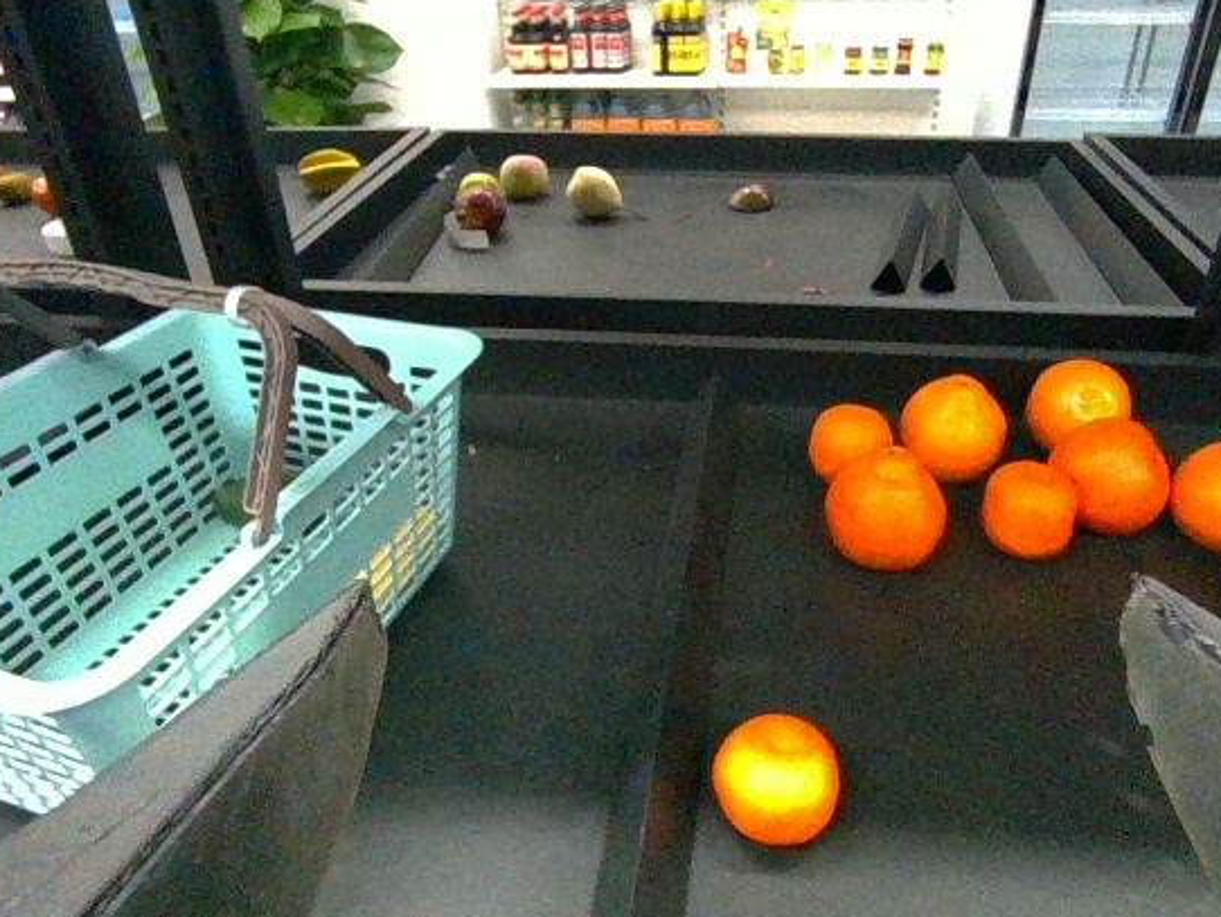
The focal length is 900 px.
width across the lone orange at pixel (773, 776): 7.6 cm
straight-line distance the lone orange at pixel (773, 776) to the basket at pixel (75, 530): 53.0 cm
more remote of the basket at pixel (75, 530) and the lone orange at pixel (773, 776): the basket
